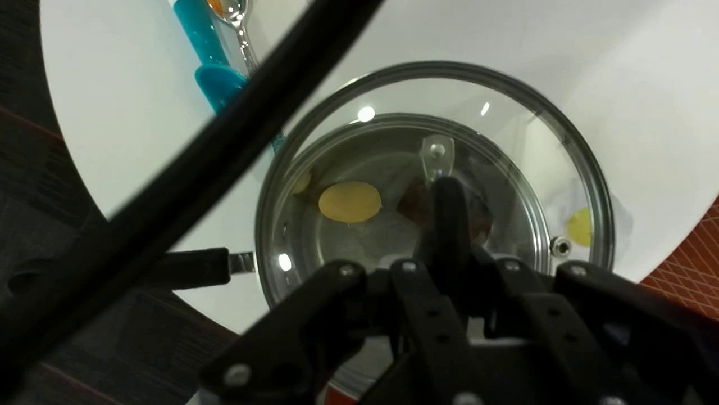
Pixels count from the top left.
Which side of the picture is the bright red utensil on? It's teal, not red, and it's on the left.
In this picture, how far from the camera is the spoon at <242, 36>? 345 mm
What's the distance from my viewpoint to the grip at <449, 219>? 149 mm
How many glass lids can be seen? There is one glass lid.
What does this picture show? A black robotic gripper is over a metal pot with a clear lid on a white table, with a yellow oval item visible through the lid and utensils nearby.
